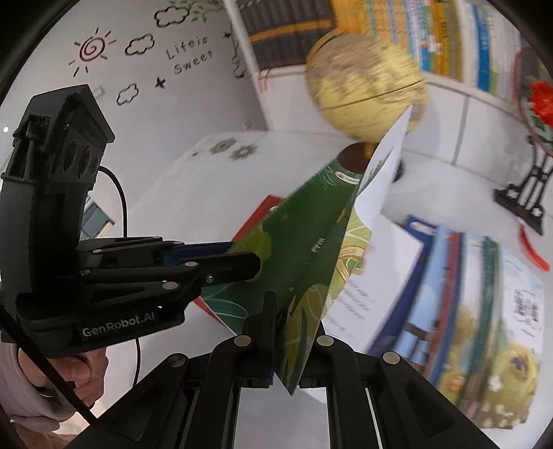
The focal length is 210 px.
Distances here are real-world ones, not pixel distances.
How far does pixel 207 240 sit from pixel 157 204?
25.3 centimetres

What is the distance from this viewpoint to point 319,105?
0.262 m

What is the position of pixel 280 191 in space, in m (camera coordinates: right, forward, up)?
(0.002, 0.388, 0.099)

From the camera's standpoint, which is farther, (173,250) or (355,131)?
(355,131)

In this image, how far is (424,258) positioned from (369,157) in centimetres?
22.8

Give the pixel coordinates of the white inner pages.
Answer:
(380, 186)

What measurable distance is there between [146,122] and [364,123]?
1485mm

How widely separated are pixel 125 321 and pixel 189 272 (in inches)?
1.69

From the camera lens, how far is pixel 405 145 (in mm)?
379

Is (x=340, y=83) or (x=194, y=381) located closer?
(x=194, y=381)

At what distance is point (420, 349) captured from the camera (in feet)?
0.542

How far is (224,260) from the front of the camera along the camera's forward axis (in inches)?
5.15

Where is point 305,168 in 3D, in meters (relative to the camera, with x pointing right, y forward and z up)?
(0.054, 0.416, 0.158)

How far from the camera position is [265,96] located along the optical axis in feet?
1.523

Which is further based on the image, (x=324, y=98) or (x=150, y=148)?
(x=150, y=148)

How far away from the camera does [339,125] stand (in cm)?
26.9

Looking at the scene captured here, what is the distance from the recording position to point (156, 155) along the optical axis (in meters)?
1.241

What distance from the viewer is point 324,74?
0.210 m
